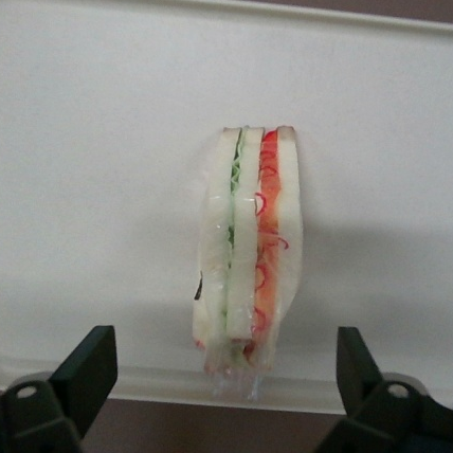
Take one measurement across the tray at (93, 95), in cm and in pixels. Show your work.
Physical span ~ 27.0 cm
Edge pixels: (217, 404), (259, 3)
Apparent span = sqrt((259 - 217)**2 + (404 - 3)**2) = 403 px
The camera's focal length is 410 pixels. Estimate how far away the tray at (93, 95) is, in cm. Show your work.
Depth = focal length * physical span / apparent span = 410 * 27.0 / 403 = 27.5 cm
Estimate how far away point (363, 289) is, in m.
0.28
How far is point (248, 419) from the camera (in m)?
0.30
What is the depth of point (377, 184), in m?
0.27
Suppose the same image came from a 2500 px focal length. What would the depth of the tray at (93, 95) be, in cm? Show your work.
Depth = focal length * physical span / apparent span = 2500 * 27.0 / 403 = 167.5 cm
